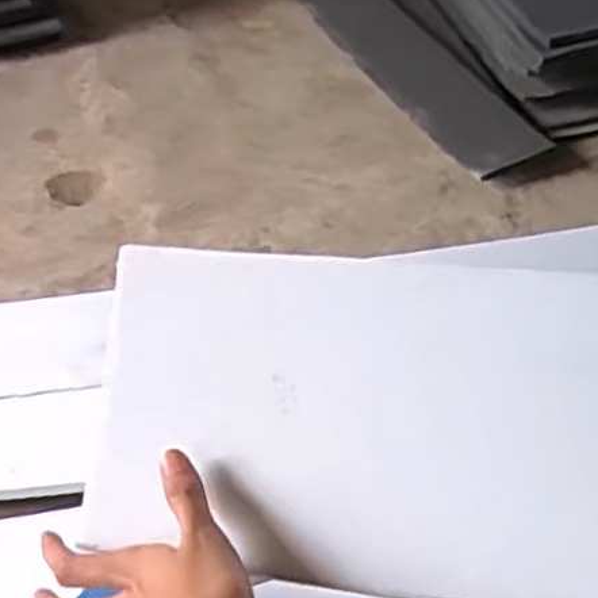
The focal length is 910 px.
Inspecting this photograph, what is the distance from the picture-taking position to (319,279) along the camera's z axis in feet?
1.45

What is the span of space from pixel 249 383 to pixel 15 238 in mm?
907

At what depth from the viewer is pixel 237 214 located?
49.40 inches

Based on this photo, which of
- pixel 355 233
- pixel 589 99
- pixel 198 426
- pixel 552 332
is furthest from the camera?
pixel 589 99

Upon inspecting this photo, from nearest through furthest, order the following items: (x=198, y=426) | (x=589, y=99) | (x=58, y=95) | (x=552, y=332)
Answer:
(x=552, y=332)
(x=198, y=426)
(x=589, y=99)
(x=58, y=95)

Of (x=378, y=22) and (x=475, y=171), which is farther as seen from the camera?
(x=378, y=22)

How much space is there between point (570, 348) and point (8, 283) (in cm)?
92.7

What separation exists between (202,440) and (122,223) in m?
0.88

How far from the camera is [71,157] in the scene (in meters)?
1.41

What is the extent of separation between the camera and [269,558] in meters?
0.41

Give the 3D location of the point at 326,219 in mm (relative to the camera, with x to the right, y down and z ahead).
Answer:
(39, -100, 1224)

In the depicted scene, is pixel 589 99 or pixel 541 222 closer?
pixel 541 222

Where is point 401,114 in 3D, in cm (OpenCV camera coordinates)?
(15.2, -26.4, 137.7)

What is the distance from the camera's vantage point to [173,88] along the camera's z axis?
1.53m

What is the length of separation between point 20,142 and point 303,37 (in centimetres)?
48.2

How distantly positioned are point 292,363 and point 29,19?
1363 mm

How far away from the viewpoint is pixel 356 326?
1.419 ft

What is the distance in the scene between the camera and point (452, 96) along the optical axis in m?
1.37

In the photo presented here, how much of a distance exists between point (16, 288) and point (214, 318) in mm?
783

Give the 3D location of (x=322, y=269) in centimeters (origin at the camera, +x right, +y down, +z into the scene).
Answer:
(1.2, -1.3, 44.2)

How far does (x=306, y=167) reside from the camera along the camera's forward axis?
1323 mm

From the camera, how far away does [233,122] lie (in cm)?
143.8

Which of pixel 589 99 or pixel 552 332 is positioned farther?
pixel 589 99
